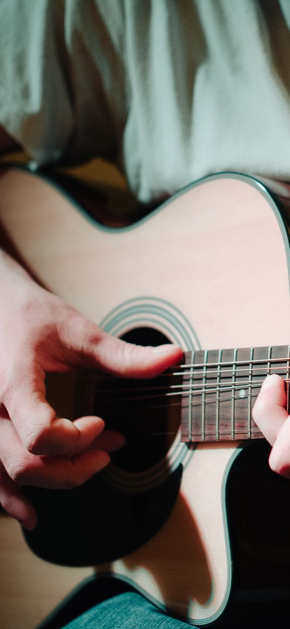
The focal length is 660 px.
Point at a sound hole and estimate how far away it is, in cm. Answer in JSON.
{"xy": [140, 411], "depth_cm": 46.0}
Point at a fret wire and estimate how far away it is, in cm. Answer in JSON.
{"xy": [203, 396], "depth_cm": 39.3}
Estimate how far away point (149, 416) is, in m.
0.459
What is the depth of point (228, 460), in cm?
37.6
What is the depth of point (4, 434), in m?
0.402
